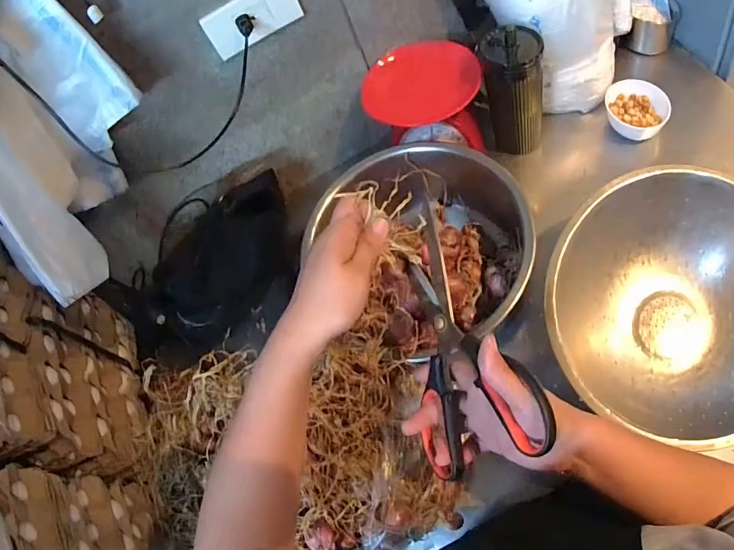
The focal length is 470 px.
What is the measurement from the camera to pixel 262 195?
0.69 metres

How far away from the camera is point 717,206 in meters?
0.47

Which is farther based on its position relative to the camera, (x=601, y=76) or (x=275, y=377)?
(x=601, y=76)

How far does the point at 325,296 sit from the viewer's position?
33.9 cm

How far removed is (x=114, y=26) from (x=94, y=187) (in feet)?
0.79

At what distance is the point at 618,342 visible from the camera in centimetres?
52.8

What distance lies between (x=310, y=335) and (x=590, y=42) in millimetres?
583

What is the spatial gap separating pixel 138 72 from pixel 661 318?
757 millimetres

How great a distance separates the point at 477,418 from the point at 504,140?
47.0cm

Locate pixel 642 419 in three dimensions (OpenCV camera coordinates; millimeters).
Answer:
(300, 174, 445)

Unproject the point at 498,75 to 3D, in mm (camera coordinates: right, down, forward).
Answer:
(172, -270, 574)

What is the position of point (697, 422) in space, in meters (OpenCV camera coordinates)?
(0.360, 0.182, 0.413)

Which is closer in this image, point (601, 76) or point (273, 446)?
point (273, 446)

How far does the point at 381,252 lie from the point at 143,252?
550 millimetres

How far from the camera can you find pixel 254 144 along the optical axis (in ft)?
2.31

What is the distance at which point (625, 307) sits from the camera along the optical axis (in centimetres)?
54.5

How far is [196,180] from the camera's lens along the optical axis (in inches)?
27.87

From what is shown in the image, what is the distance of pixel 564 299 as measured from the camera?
1.790 ft

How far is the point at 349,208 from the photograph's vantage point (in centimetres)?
36.8

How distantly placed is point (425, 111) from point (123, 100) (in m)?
0.41

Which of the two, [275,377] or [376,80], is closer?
[275,377]
